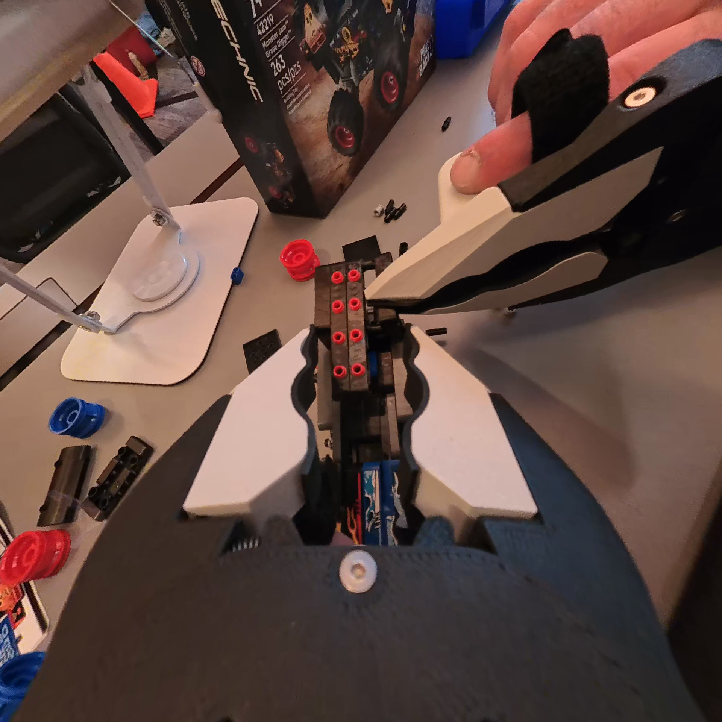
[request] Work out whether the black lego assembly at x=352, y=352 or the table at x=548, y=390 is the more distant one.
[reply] The table is further.
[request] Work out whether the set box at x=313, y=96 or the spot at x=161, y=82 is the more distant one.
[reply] The spot at x=161, y=82 is further.
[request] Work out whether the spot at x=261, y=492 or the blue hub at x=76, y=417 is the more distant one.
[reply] The blue hub at x=76, y=417 is further.
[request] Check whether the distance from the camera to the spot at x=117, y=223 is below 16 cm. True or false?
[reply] False.
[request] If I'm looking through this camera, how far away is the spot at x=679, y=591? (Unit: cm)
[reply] Approximately 13.9 cm.
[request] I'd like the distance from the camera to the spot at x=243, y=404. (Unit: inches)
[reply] Estimated at 3.5 in.
